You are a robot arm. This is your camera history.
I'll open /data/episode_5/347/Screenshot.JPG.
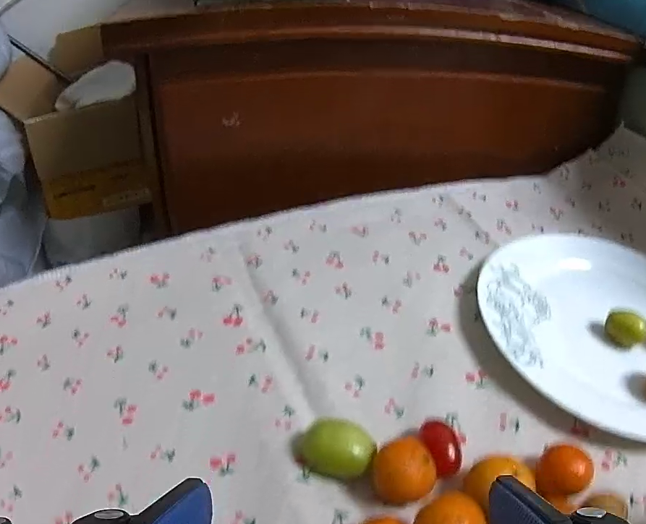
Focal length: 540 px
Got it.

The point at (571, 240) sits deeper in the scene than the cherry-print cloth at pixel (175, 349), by ninety-two millimetres.
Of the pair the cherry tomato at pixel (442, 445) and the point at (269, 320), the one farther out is the point at (269, 320).
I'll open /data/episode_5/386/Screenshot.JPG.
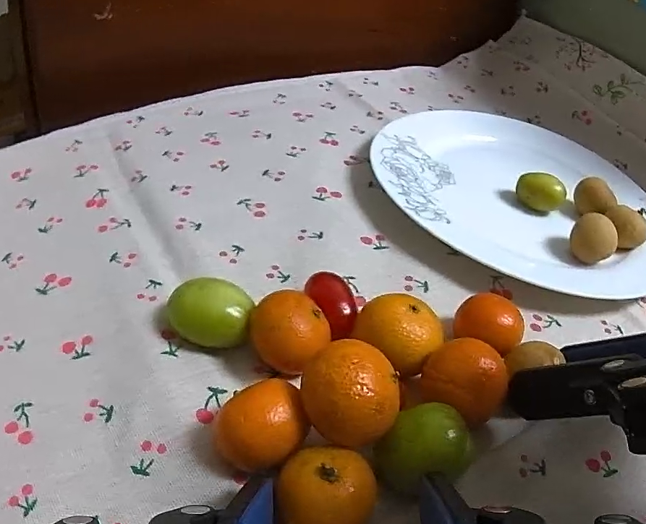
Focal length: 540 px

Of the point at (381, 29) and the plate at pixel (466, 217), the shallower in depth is the plate at pixel (466, 217).
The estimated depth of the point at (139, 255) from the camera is two hundred fifty millimetres.
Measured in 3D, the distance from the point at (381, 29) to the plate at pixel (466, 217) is two hundred fifty-two millimetres.
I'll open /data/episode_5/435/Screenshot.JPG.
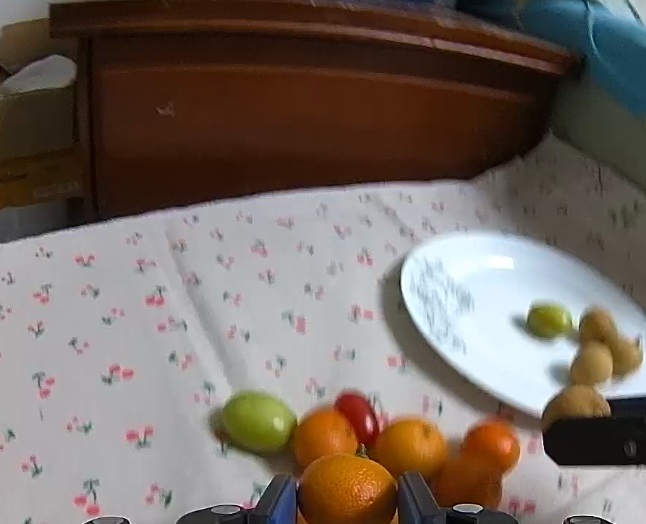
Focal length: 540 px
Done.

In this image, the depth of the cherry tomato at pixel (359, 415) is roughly two hundred fifty-three millimetres.
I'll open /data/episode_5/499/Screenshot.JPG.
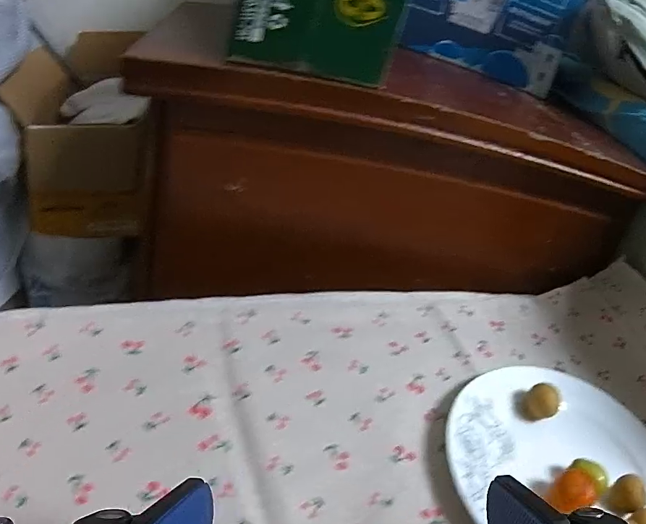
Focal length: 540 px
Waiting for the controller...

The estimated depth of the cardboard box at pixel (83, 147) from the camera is five hundred six millimetres.
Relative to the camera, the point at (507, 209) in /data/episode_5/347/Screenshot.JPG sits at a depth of four hundred sixty-one millimetres.
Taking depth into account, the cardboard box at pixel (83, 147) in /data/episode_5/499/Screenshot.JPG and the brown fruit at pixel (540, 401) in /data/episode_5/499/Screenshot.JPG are four hundred eighty-one millimetres apart.
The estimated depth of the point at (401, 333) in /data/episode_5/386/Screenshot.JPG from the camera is one hundred ninety-six millimetres.
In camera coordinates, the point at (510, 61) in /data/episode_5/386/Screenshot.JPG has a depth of four hundred sixty-five millimetres.
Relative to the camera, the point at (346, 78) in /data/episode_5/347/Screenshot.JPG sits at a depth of four hundred thirty-one millimetres.
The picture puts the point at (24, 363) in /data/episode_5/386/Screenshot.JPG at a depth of one hundred ninety-six millimetres.
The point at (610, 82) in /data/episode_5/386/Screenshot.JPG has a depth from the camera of three hundred ninety-four millimetres.
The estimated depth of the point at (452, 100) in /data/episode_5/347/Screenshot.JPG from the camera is four hundred sixty-one millimetres.
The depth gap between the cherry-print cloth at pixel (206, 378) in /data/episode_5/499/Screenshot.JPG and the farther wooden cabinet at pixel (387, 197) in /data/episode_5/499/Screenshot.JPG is one hundred eight millimetres.
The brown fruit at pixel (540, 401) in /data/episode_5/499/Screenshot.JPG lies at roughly three hundred sixty-seven millimetres from the camera.
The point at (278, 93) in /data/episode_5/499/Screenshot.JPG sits three hundred sixty-nine millimetres from the camera.
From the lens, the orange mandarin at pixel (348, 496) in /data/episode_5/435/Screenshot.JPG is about one hundred thirty-three millimetres away.
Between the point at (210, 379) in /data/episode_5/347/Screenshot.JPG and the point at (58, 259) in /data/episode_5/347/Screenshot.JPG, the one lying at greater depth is the point at (58, 259) in /data/episode_5/347/Screenshot.JPG.
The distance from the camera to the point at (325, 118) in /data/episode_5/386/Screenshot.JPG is three hundred eighty millimetres.
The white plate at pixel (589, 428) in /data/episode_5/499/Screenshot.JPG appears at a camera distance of three hundred seventy-five millimetres.
